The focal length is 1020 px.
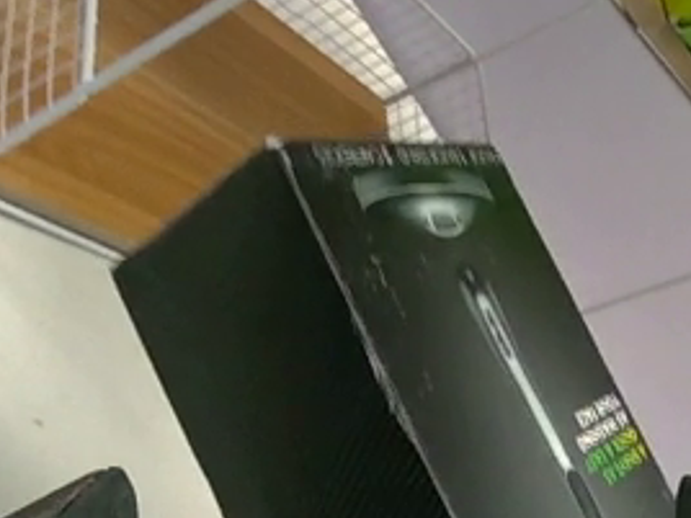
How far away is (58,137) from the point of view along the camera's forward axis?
43.2cm

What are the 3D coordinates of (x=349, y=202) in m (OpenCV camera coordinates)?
(0.001, -0.011, 0.210)

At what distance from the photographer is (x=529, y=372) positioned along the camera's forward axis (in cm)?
23.0

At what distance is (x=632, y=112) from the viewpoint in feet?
2.36

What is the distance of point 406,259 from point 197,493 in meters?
0.26

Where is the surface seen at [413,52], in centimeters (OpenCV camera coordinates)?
(5.1, -14.5, 74.3)

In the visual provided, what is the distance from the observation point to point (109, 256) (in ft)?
1.47

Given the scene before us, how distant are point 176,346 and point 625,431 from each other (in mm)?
114

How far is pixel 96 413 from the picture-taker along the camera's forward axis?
1.360 ft

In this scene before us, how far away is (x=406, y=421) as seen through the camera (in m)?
0.19

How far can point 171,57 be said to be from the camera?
51.5 cm

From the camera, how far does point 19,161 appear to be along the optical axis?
41.2cm

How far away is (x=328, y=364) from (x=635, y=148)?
22.99 inches

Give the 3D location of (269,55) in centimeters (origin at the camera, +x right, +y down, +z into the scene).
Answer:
(-4.1, -11.1, 58.6)

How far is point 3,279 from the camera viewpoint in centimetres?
40.2

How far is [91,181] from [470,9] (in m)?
0.36
